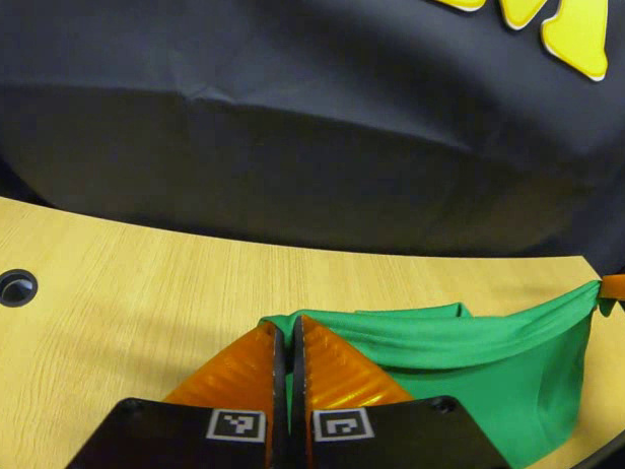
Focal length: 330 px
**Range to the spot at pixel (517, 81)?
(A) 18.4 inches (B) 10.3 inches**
B

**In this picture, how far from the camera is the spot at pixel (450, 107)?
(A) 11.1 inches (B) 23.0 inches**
A

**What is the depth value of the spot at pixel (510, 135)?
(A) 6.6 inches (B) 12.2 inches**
B

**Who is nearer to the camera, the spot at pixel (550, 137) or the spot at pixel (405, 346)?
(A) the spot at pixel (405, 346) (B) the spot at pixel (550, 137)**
A

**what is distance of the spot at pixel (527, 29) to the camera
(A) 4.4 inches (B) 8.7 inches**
B

